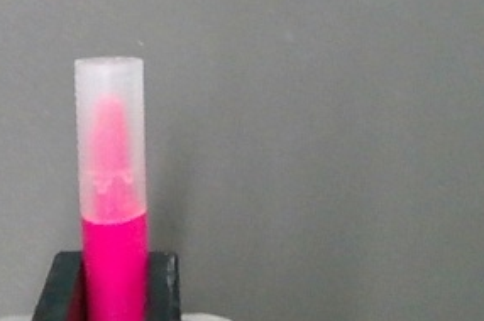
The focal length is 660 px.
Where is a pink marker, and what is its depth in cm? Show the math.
Position in the image: (107, 81)
Edges: (86, 265), (146, 263)
Span in the image = sqrt((146 - 86)^2 + (265 - 263)^2) = 60 px
Actual span ≈ 1.4 cm
Depth = focal length * actual span / span in the image = 660 * 1.4 / 60 = 15.4 cm
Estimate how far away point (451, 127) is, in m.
0.361
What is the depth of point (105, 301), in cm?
14.8
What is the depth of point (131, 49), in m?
0.336
